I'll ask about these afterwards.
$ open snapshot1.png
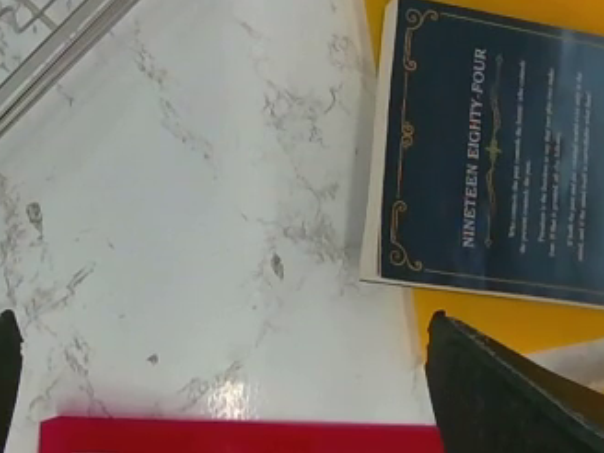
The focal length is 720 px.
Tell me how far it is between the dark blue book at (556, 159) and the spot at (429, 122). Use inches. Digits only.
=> 2.9
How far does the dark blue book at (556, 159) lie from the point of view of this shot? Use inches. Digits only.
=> 15.3
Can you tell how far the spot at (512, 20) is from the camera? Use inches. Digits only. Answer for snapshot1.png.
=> 15.3
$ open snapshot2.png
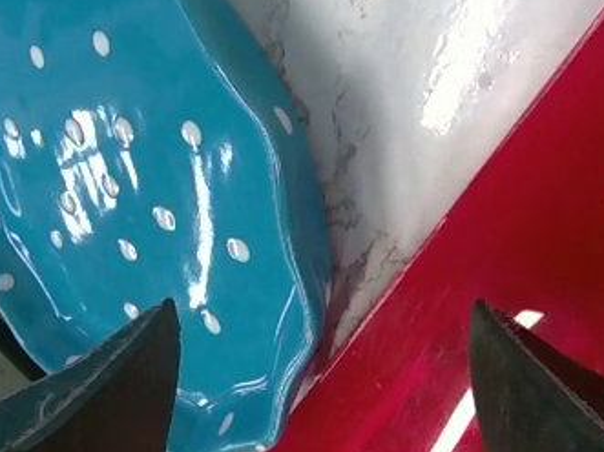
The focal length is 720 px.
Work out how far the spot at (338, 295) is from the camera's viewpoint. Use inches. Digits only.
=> 8.2
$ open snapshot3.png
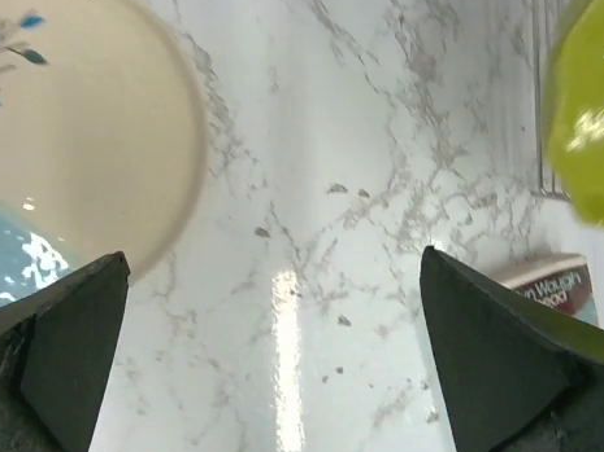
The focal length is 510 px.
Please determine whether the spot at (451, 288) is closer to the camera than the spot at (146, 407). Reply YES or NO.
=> YES
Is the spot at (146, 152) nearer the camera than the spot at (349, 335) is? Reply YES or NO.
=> YES
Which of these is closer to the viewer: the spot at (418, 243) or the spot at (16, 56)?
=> spot at (16, 56)
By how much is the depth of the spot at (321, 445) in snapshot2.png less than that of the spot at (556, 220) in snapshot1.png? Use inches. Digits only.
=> 6.6
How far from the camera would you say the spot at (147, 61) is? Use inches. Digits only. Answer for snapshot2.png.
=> 8.0
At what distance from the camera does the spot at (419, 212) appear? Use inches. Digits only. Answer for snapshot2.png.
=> 7.0
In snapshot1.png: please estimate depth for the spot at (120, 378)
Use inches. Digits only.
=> 14.3
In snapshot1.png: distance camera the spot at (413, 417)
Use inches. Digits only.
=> 15.4
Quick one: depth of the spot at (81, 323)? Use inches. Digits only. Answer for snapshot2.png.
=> 11.6
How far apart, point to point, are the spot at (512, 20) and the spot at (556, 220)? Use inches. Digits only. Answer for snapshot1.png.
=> 4.2
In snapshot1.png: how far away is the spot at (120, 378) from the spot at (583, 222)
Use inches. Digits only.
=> 10.0
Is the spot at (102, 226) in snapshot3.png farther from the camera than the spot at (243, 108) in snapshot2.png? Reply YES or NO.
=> YES
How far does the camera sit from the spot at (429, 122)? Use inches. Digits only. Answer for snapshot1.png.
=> 14.5
